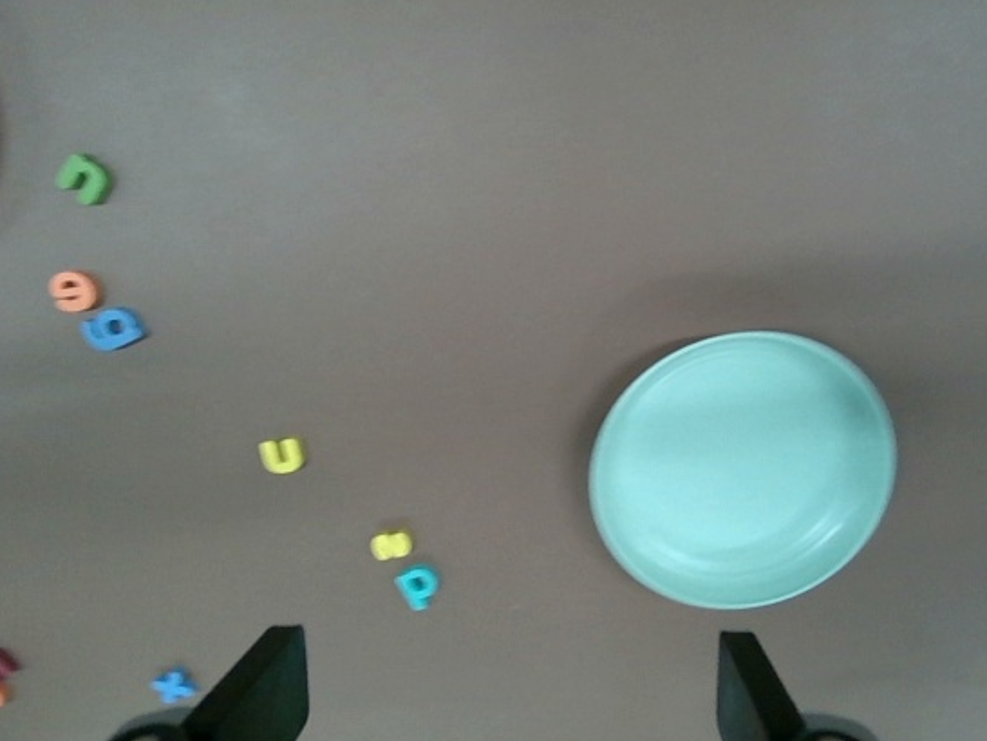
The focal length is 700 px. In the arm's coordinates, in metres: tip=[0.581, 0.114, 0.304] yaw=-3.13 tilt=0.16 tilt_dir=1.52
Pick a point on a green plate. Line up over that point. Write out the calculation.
Green plate: at (742, 470)
Going straight down, the gripper lands at: (547, 355)
Gap right in the picture ≈ 0.131 m
Gap up in the picture ≈ -0.082 m
Picture right, in the arm's axes = (cos(yaw), sin(yaw)) = (cos(-3.13), sin(-3.13)) = (-1.000, -0.012)
Picture up, in the arm's axes = (-sin(yaw), cos(yaw)) = (0.012, -1.000)
Move = gap right × picture right + gap up × picture up = 0.131 × (-1.000, -0.012) + (-0.082) × (0.012, -1.000) = (-0.132, 0.080) m
Target = tip + move = (0.581, 0.114) + (-0.132, 0.080) = (0.449, 0.194) m
Distance to move = √((-0.132)² + 0.080²) = 0.154 m
Lined up to begin with (within 0.02 m)? 0.154 ≥ 0.02, so no
